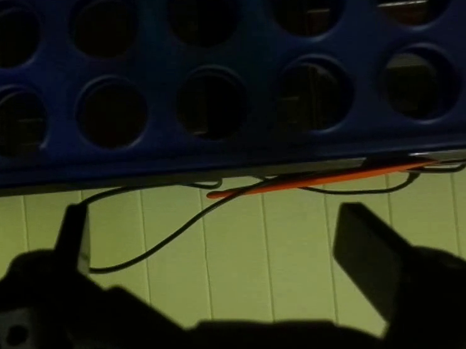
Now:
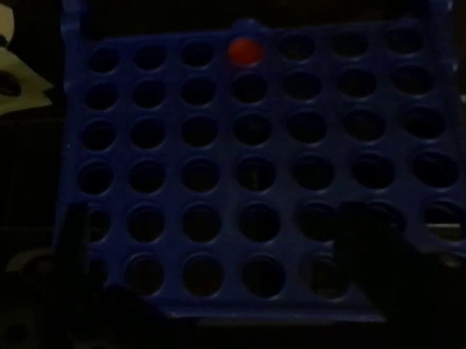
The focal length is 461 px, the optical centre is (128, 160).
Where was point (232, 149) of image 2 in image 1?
out of view
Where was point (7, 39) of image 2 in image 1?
out of view
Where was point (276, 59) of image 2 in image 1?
out of view
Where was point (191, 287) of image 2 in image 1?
[96, 135]
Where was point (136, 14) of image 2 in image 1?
out of view
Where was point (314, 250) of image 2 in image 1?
[297, 52]
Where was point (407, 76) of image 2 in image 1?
out of view
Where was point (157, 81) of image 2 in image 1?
out of view
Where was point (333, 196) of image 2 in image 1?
out of view
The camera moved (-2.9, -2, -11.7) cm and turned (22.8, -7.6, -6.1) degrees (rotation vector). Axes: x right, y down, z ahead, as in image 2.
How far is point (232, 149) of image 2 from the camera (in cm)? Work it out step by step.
In image 1: out of view, so can't triangulate
Depth: about 29.4 cm
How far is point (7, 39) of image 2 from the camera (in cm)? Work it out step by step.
In image 1: out of view, so can't triangulate
Depth: about 38.5 cm
